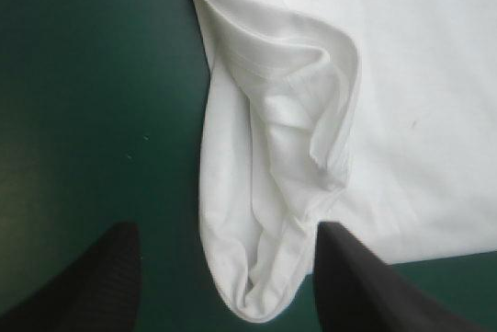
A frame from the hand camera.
What distance is the teal-green cover at (29, 74) from the robot's fingertips? No need to be exact.
Answer:
17 cm
